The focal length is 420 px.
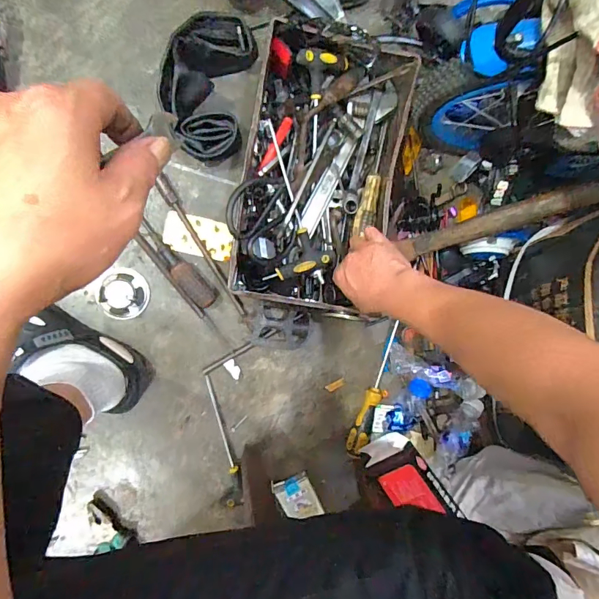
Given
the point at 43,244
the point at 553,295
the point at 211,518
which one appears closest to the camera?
the point at 43,244

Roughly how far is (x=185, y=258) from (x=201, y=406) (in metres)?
0.228

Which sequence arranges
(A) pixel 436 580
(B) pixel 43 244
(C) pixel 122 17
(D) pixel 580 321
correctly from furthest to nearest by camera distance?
(C) pixel 122 17 → (D) pixel 580 321 → (A) pixel 436 580 → (B) pixel 43 244

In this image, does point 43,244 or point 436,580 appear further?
point 436,580

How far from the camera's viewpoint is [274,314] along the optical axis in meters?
0.672

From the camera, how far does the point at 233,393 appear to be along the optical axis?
0.665 meters

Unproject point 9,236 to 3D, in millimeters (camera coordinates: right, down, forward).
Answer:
(-101, -22, 147)

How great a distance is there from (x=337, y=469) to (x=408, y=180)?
18.84 inches

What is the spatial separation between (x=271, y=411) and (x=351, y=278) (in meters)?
0.274

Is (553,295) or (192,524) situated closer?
(553,295)

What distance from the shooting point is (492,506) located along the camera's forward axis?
0.625m

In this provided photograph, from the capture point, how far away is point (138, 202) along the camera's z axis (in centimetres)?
19.8

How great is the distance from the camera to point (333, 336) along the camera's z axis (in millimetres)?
683

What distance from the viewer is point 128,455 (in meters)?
0.647

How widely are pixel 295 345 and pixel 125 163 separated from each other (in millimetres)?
486

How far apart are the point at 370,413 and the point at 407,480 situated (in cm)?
11.8

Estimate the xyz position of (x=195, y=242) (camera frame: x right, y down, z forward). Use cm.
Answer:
(-15.8, -8.6, 64.0)

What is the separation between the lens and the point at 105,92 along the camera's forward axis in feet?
0.659

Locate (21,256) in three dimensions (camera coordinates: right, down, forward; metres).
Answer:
(-0.097, -0.015, 0.148)

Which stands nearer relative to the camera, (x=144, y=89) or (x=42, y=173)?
(x=42, y=173)

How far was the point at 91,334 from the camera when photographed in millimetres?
610

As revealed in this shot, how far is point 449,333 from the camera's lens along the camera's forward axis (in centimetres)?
37.4

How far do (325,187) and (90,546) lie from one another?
0.627 m
